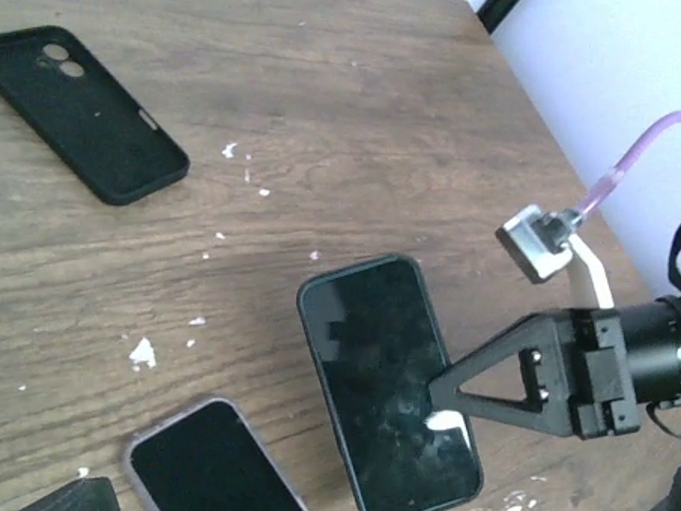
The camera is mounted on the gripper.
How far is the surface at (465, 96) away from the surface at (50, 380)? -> 57.9 cm
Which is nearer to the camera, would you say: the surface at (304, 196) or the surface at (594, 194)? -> The surface at (594, 194)
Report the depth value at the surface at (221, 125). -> 51.0 cm
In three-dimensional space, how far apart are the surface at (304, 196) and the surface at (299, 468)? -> 23.1 cm
